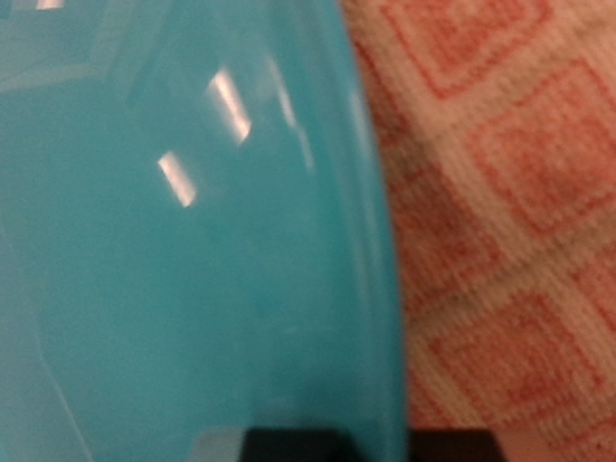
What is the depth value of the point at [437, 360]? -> The point at [437, 360] sits about 3.5 inches away.
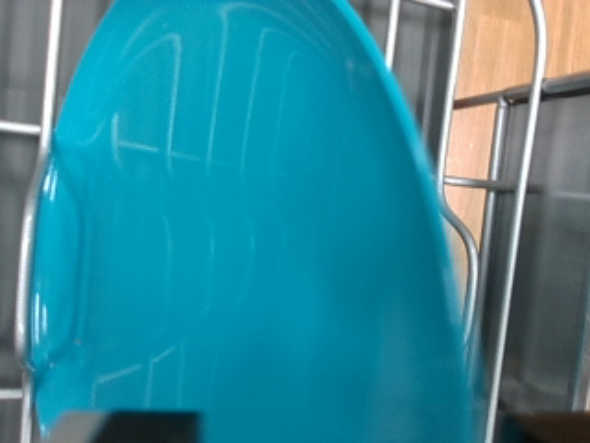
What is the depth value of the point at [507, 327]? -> The point at [507, 327] sits about 8.8 inches away.
